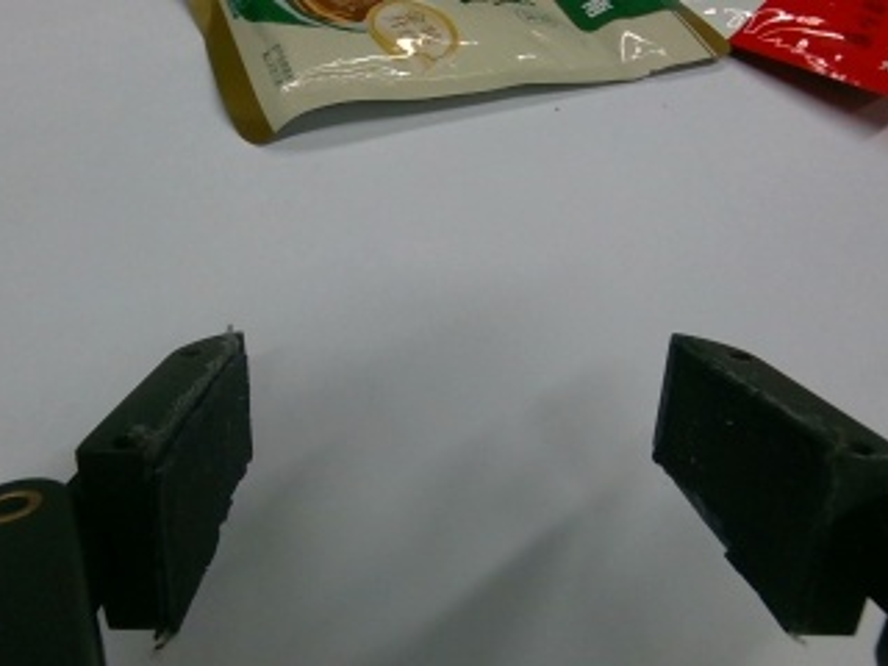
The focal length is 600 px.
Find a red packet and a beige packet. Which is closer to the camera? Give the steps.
Red packet: at (878, 45), depth ~ 20.8 cm
Beige packet: at (306, 54), depth ~ 17.6 cm
Depths: 17.6 < 20.8
Closer: beige packet
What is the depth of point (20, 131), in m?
0.16
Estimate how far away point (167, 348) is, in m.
0.13
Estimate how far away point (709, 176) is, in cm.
18.3
